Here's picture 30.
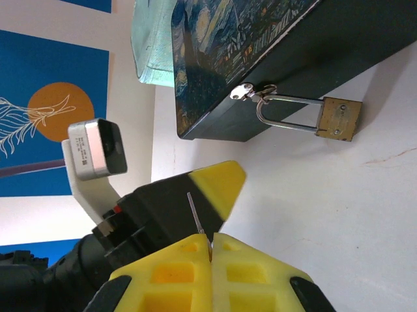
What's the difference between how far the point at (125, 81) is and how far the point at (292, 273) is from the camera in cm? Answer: 68.3 centimetres
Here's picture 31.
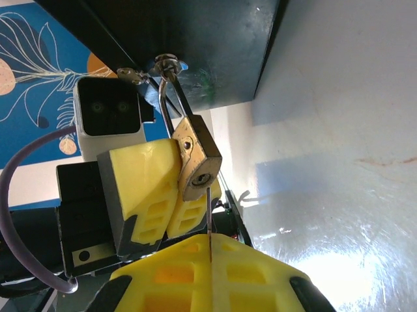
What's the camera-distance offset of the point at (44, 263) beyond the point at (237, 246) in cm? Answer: 11.5 centimetres
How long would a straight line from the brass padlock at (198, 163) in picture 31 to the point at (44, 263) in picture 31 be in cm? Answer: 17.2 centimetres
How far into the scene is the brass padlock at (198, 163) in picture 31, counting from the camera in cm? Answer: 10.4 centimetres
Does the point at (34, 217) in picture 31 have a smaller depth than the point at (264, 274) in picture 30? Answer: nope
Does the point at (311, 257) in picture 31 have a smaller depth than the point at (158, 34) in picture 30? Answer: yep
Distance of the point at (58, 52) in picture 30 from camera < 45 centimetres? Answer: nope
